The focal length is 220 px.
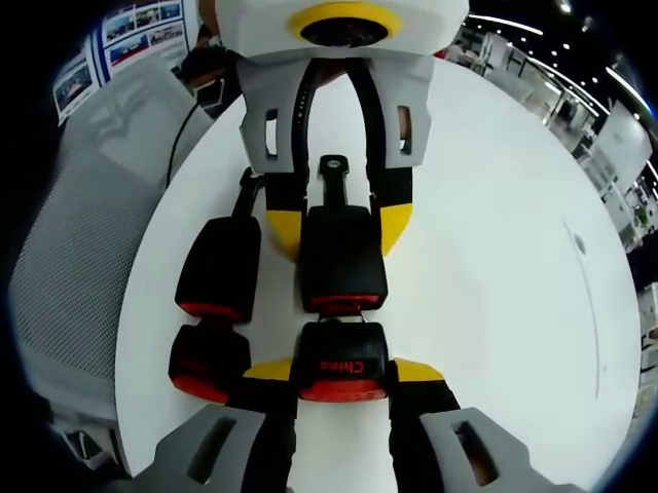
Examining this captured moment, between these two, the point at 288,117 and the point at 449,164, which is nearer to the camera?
the point at 288,117

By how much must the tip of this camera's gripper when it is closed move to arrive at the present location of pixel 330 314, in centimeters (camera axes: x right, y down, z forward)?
(-0.7, -2.3, 0.9)

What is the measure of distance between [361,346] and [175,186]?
10.56 inches

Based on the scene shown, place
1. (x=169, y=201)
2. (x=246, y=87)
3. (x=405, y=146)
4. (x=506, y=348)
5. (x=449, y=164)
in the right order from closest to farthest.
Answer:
1. (x=246, y=87)
2. (x=405, y=146)
3. (x=506, y=348)
4. (x=169, y=201)
5. (x=449, y=164)

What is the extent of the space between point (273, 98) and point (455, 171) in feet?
0.763

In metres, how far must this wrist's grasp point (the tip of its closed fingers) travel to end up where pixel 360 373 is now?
0.028

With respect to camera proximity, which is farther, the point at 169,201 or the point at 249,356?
the point at 169,201

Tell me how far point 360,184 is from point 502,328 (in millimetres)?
189

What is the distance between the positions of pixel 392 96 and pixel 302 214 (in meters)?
0.086

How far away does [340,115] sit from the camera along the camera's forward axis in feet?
0.914

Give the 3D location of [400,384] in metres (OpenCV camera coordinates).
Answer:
(0.027, 0.054, 0.075)

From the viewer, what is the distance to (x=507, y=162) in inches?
10.20

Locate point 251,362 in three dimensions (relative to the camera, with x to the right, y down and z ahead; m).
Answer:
(-0.056, 0.072, 0.126)

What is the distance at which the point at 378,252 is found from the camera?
0.453ft

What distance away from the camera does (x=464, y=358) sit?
129 mm

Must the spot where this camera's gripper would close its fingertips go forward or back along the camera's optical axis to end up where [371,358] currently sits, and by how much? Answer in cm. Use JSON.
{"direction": "back", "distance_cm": 2.2}

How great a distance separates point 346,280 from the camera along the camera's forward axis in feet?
0.414

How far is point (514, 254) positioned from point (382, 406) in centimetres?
19.6

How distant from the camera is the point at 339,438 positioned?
10.4 centimetres

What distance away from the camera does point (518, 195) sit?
0.220 m

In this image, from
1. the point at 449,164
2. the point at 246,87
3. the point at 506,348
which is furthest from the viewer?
the point at 449,164

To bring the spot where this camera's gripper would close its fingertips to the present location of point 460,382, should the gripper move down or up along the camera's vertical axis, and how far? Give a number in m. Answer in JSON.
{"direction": "down", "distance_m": 0.033}

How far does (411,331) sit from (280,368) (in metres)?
0.095

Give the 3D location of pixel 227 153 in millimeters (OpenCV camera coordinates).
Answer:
(-137, -128, 232)

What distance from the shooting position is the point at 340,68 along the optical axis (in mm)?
89

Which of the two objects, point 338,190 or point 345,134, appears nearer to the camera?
point 338,190

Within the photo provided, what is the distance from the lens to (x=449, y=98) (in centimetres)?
38.4
